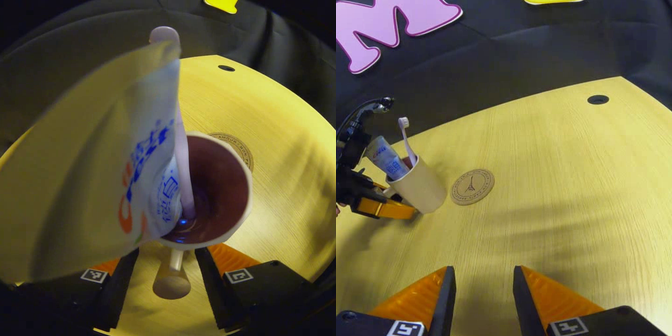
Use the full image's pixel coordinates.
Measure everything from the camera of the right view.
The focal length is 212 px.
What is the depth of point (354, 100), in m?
0.554
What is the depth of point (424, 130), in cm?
70.2
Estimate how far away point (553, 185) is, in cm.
30.8
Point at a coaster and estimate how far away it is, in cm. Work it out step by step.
Position in the image: (472, 185)
Opposite edges: (452, 199), (492, 174)
Apparent span = √((492 - 452)² + (199 - 174)²) = 47 px
Real span ≈ 9.1 cm
Distance from the camera = focal length · real span / apparent span = 212 · 9.1 / 47 = 41.0 cm
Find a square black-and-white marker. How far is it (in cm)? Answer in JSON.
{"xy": [405, 329], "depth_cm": 6.6}
